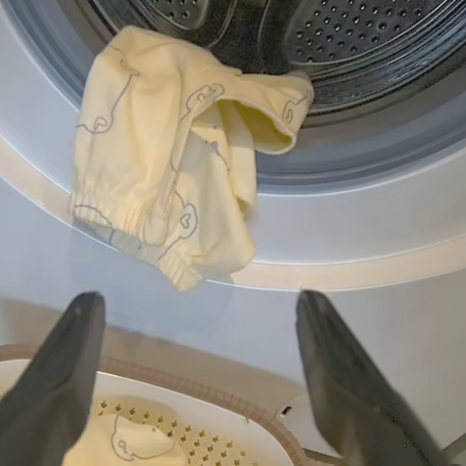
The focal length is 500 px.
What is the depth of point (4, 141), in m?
0.346
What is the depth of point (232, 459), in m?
0.418
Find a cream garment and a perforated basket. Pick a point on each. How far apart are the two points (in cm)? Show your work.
Cream garment: pixel (178, 122), depth ~ 29.3 cm
Perforated basket: pixel (241, 449), depth ~ 41.0 cm
Gap across the image ~ 24.8 cm
Depth gap = 41.0 - 29.3 = 11.7 cm
Straight-line distance = sqrt(gap across the image**2 + depth gap**2) = sqrt(24.8**2 + 11.7**2) = 27.4 cm
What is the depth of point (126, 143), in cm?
30.0
